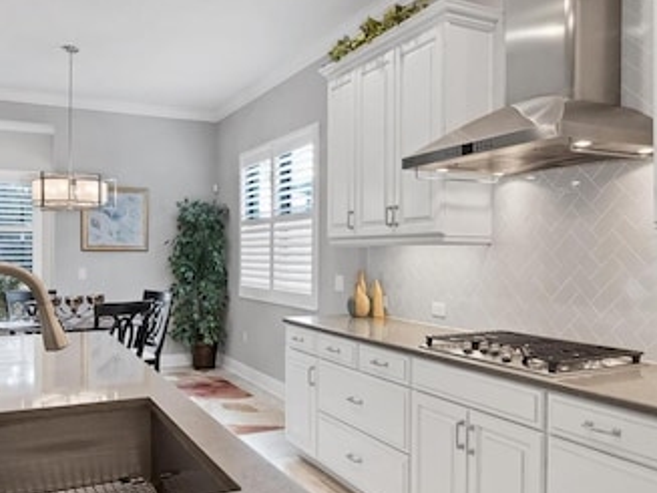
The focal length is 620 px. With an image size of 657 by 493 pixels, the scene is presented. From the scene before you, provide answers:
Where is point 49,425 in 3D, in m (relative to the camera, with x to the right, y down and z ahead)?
(-0.72, 0.46, 1.58)

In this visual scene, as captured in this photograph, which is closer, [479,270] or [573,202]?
[573,202]

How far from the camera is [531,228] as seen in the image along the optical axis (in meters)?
3.13

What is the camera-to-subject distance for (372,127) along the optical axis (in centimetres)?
376

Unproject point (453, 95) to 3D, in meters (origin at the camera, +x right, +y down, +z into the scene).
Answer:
(0.63, -0.76, 3.19)

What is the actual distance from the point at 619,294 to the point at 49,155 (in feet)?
21.5

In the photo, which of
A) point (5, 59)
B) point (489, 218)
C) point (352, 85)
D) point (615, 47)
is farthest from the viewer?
point (5, 59)

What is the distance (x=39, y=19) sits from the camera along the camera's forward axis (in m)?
4.47

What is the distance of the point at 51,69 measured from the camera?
221 inches

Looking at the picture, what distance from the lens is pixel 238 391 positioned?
5.87 meters

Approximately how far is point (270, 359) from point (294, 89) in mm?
2493

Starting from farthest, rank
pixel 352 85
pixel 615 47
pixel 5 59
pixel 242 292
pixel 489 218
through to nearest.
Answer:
pixel 242 292
pixel 5 59
pixel 352 85
pixel 489 218
pixel 615 47

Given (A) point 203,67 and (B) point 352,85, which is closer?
(B) point 352,85

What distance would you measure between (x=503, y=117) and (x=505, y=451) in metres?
1.35

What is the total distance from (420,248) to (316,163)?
1562 millimetres

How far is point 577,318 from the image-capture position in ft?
9.45

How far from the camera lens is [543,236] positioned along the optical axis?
3058 millimetres

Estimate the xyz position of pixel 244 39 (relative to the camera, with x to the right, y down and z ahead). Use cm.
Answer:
(-67, -164, 495)

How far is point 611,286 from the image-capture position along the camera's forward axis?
107 inches

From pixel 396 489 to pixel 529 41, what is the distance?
216 cm

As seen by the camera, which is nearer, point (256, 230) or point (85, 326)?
point (85, 326)

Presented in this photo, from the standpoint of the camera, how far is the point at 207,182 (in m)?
7.32

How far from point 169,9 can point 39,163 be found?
3779 millimetres
